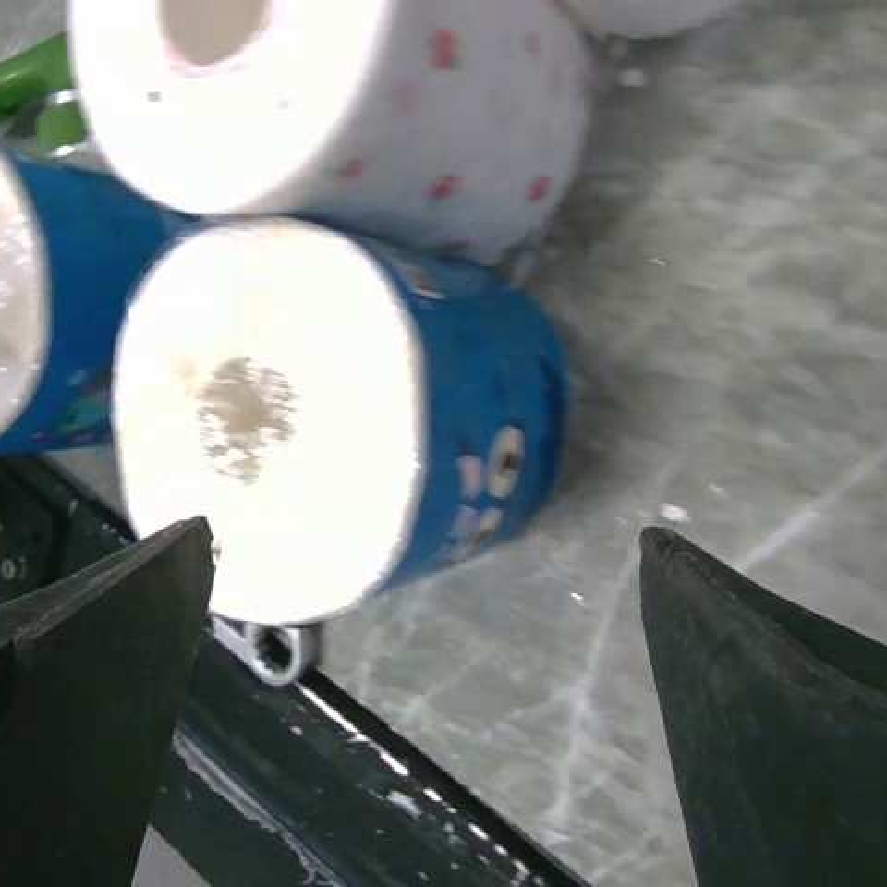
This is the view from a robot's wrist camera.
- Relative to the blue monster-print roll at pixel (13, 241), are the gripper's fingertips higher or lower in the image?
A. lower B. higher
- A
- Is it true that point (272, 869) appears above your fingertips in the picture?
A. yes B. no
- B
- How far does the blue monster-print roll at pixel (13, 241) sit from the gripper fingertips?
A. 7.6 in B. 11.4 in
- A
